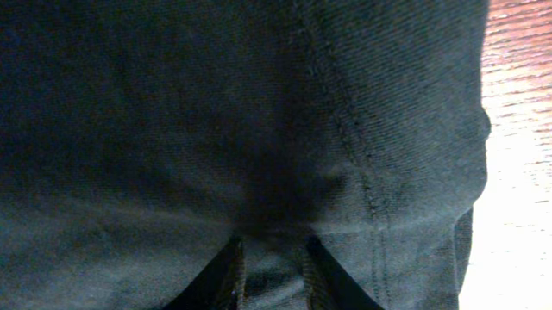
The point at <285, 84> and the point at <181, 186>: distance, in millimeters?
45 mm
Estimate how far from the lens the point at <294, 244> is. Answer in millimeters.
96 mm
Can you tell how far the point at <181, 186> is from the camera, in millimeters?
88 mm
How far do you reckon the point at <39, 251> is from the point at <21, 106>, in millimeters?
58 mm
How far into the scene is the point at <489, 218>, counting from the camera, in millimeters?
88 mm
